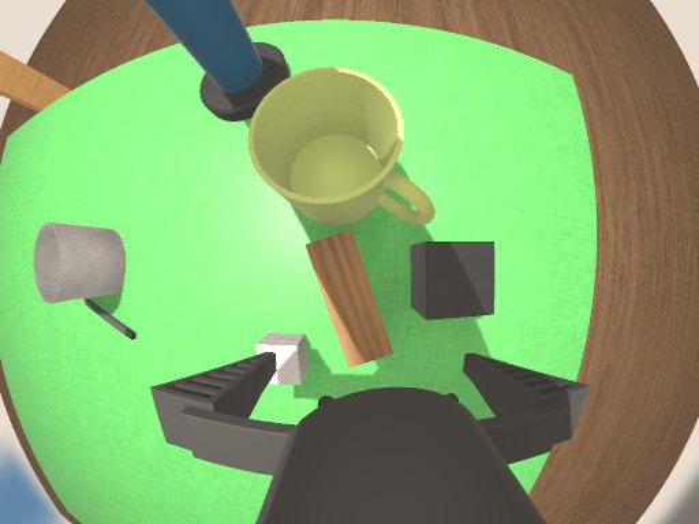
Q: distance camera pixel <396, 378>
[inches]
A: The distance from the camera to pixel <396, 378> is 8.7 in.
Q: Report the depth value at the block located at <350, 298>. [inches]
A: The block located at <350, 298> is at a depth of 7.1 in.
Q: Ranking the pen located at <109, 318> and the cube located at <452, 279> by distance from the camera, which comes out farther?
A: Of the pen located at <109, 318> and the cube located at <452, 279>, the one sitting further away is the pen.
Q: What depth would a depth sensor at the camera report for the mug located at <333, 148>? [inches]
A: The mug located at <333, 148> lies at roughly 8.5 in from the camera.
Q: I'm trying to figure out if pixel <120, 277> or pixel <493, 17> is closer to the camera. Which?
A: From the camera's viewpoint, the closer of pixel <120, 277> and pixel <493, 17> is pixel <120, 277>.
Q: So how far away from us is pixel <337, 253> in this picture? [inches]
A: The depth of pixel <337, 253> is 7.1 in.
